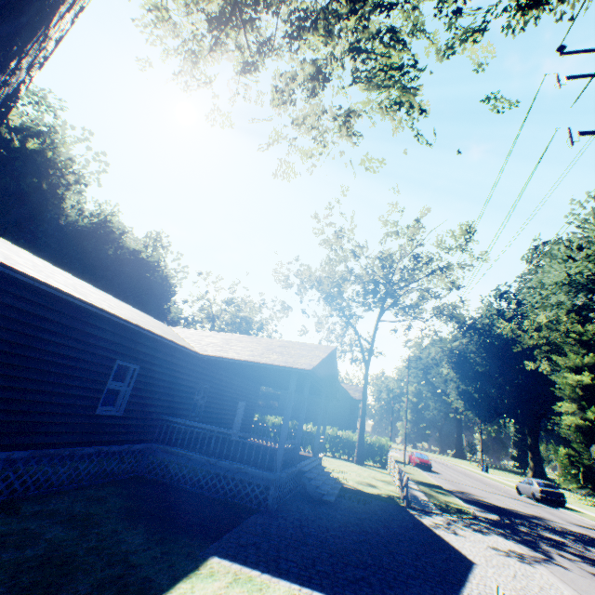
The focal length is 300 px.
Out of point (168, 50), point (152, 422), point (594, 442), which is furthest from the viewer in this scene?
point (594, 442)

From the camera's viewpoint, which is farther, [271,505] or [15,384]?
[271,505]

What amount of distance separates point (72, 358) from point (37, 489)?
3443 millimetres

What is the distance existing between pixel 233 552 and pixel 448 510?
488 inches

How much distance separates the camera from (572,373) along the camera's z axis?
32219 mm

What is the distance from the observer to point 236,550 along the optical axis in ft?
21.3

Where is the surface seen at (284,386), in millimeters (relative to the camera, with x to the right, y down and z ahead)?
(-766, 5419, 18156)

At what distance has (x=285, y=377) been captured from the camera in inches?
548

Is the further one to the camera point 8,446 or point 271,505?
point 271,505

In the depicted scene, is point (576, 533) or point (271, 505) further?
point (576, 533)

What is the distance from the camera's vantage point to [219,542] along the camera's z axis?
6734mm

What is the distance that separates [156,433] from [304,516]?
19.8 feet

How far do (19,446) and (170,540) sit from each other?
4107mm

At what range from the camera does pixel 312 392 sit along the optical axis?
18922 millimetres

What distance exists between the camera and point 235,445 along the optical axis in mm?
15359

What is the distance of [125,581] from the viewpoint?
480 centimetres

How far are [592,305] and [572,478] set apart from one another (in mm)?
19842

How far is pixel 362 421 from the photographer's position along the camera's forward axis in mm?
27438

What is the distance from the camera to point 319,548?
7.46 m

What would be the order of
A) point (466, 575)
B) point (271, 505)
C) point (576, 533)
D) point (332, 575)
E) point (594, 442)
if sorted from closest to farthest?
1. point (332, 575)
2. point (466, 575)
3. point (271, 505)
4. point (576, 533)
5. point (594, 442)

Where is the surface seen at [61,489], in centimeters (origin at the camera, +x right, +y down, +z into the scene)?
(-629, 513, 795)

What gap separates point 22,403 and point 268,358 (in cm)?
691

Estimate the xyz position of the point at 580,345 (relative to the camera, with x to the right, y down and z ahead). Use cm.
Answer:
(3250, 550, 3416)
